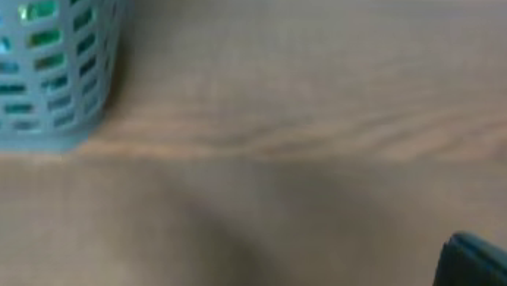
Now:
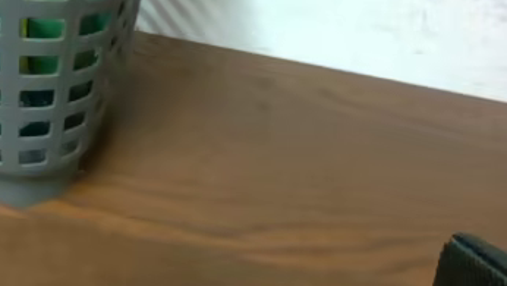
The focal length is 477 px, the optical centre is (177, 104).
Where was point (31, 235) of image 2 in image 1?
[79, 173]
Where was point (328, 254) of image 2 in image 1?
[320, 144]
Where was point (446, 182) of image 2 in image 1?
[434, 51]
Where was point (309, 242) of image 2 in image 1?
[304, 136]
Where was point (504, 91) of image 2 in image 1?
out of view
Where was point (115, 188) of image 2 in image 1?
[137, 118]
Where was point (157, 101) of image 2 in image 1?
[162, 21]
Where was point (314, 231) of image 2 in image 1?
[308, 125]
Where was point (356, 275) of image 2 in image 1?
[344, 158]
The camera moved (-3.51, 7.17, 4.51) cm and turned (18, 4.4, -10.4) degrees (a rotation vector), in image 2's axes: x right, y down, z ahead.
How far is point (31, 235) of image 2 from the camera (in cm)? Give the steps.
Same point in image 1: (79, 173)
Lens distortion: small
Without the rotation = (79, 173) rotated by (-18, -4.4, 10.4) degrees = (1, 316)
Shift in y = 316 − 235 = 81 px
Pixels from centre = 316 − 104 = 212 px
Depth = (focal length × move down − pixels from centre × move ahead) / shift = (477 × 7.17 − 212 × 4.51) / 81 = (3420.09 − 956.12) / 81 = 2463.97 / 81 = 30.4 cm
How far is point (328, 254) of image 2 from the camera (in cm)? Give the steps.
Same point in image 1: (320, 144)
Lens distortion: small
Without the rotation = (320, 144) rotated by (-18, -4.4, 10.4) degrees = (267, 326)
Shift in y = 326 − 254 = 72 px
Pixels from centre = 326 − 104 = 222 px
Depth = (focal length × move down − pixels from centre × move ahead) / shift = (477 × 7.17 − 222 × 4.51) / 72 = (3420.09 − 1001.22) / 72 = 2418.87 / 72 = 33.6 cm
